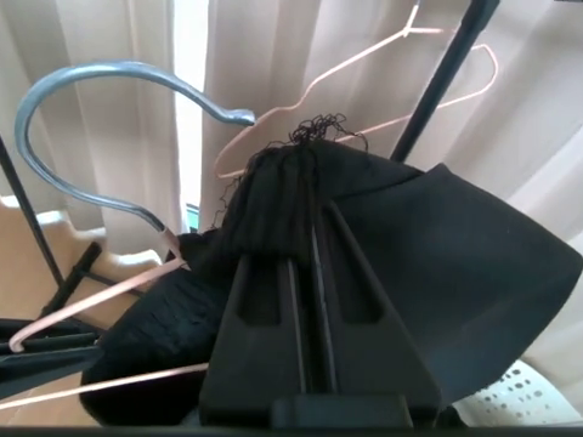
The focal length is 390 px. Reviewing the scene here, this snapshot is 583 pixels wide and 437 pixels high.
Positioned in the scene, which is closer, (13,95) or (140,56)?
(140,56)

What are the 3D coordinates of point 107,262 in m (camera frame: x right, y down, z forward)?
(-0.680, 0.164, 1.381)

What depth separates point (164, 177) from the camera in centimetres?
101.1

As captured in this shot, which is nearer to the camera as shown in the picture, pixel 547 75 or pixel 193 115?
pixel 547 75

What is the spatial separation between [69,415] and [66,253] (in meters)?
0.572

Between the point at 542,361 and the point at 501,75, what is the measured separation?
86.2cm

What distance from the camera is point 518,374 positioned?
3.730 feet

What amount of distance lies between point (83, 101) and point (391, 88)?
696mm

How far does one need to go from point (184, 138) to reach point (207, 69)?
207 millimetres

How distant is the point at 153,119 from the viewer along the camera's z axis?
87.8 cm

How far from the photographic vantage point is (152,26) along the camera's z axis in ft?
2.301

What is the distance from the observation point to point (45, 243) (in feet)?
4.017

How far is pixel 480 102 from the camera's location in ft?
2.174

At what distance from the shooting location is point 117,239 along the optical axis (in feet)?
4.249

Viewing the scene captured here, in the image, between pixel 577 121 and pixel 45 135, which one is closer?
pixel 577 121

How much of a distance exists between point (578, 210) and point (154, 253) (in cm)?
118.7

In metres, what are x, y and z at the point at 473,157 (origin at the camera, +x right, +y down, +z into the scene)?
(0.329, -0.112, 0.731)

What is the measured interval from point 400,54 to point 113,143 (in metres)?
0.735

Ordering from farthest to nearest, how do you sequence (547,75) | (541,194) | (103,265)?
(103,265)
(541,194)
(547,75)

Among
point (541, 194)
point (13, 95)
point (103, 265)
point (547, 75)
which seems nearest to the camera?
point (547, 75)

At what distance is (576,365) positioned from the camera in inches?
42.47

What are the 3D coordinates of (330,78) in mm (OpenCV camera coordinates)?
(67, -246, 688)

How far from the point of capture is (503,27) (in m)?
0.566
